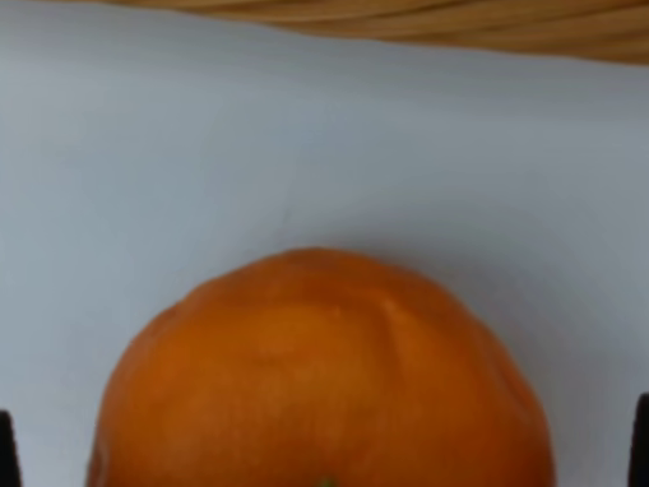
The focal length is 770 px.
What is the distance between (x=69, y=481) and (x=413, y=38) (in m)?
0.119

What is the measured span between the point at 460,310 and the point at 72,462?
0.306 feet

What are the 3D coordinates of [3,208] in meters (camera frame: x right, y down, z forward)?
(-0.073, -0.008, 0.172)

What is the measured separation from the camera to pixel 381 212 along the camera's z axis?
170mm

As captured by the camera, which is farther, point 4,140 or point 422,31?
point 4,140

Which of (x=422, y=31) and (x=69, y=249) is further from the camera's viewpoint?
(x=69, y=249)

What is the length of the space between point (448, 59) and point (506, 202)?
3.4 cm

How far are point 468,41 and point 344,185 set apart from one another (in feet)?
0.215

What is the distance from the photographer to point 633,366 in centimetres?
16.5

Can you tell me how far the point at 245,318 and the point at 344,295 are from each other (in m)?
0.015

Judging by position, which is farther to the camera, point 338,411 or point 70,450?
point 70,450

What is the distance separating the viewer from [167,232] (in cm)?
17.1

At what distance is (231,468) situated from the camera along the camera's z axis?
0.104m

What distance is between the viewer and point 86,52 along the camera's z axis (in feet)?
0.575

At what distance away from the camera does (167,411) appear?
10.8cm

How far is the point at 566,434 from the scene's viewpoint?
0.537 feet

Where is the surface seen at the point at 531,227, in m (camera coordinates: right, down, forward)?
(0.045, -0.003, 0.168)

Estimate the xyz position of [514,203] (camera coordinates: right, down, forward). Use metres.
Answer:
(0.041, -0.009, 0.169)

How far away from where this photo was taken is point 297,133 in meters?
0.172

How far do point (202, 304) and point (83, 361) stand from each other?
0.063 meters

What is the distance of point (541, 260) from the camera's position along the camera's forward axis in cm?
16.8
